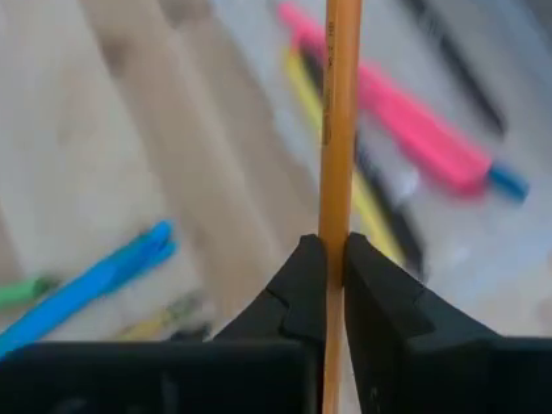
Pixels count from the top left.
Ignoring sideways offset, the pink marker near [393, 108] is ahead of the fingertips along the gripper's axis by 13.7 cm.
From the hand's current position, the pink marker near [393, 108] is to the right.
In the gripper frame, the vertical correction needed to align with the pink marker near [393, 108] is 1.0 cm up.
